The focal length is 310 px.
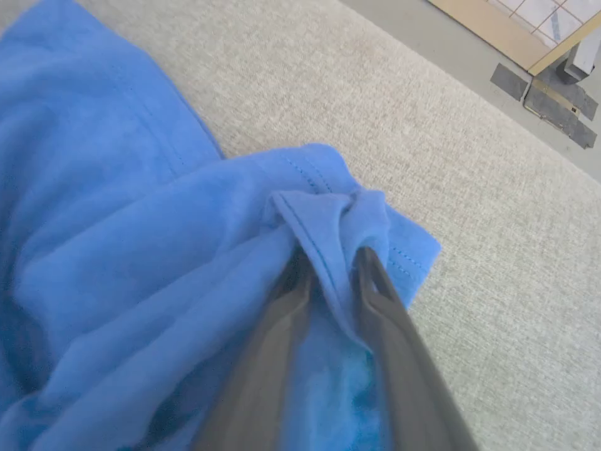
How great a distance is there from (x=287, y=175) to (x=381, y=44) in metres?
0.107

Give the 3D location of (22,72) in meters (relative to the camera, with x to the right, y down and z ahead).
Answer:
(-0.099, -0.055, 0.112)

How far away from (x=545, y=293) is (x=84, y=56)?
22.7 centimetres

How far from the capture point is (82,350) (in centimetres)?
9.0

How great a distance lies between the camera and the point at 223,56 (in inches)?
5.57

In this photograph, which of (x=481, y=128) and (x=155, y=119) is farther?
(x=481, y=128)

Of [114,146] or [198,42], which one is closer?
[114,146]

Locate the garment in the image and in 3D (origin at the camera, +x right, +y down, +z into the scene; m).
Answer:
(109,250), at (-0.061, 0.008, 0.102)

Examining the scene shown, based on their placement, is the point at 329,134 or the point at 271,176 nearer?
the point at 271,176

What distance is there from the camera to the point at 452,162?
151mm

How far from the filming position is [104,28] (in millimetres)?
129

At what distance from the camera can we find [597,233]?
157 millimetres

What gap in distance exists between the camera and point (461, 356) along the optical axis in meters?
0.130

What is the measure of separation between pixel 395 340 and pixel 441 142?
0.402ft

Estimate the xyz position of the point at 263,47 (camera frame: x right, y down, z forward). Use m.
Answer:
(-0.017, -0.085, 0.148)

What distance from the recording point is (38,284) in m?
0.099

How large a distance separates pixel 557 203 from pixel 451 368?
4.31 inches

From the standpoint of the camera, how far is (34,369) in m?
0.101
